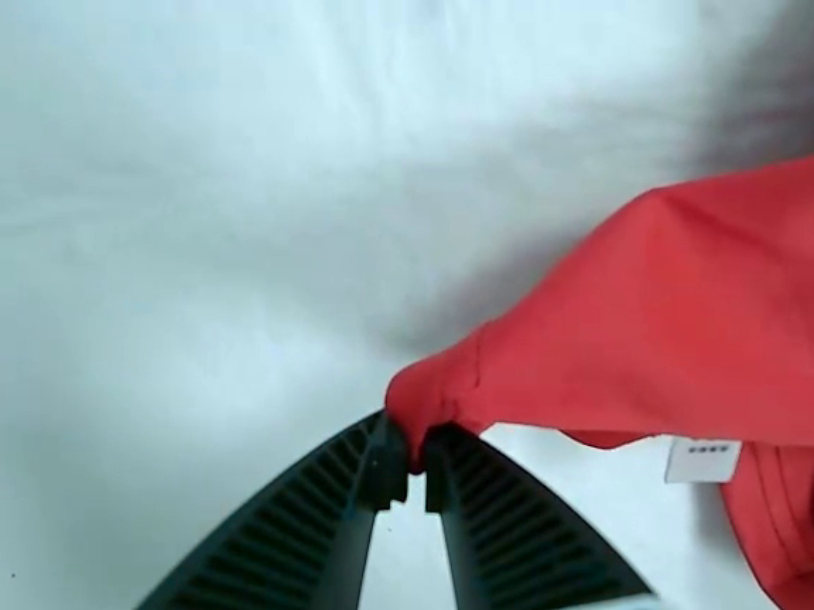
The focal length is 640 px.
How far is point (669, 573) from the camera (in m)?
0.198
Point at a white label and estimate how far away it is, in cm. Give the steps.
Location: (695, 459)
Edges: (668, 459), (737, 464)
Span in the image = sqrt((737 - 668)^2 + (464 - 459)^2) = 69 px
Actual span ≈ 2.0 cm
Depth = focal length * actual span / span in the image = 640 * 2.0 / 69 = 18.6 cm
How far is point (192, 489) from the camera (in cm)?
19.2
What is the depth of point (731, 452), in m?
0.182
